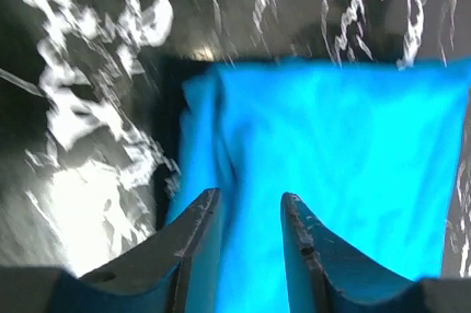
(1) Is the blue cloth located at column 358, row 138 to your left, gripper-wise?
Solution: no
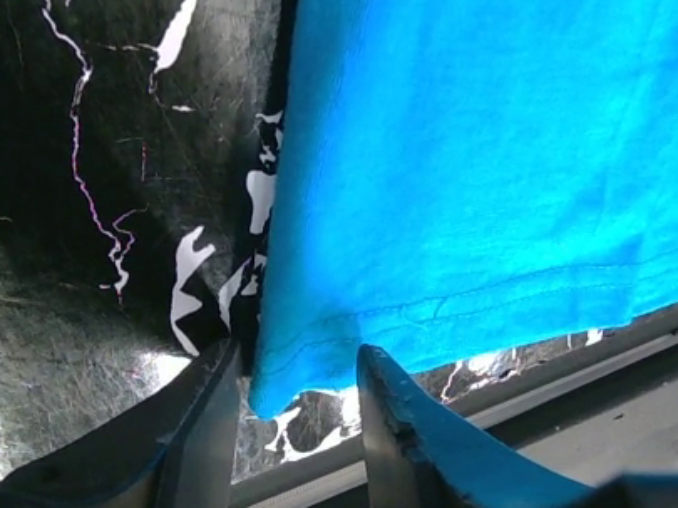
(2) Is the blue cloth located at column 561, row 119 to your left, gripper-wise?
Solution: no
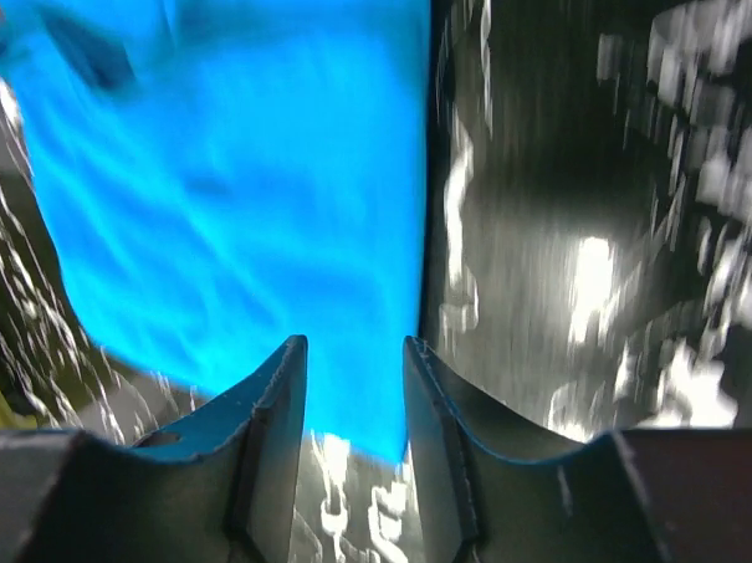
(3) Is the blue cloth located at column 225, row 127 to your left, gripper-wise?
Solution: yes
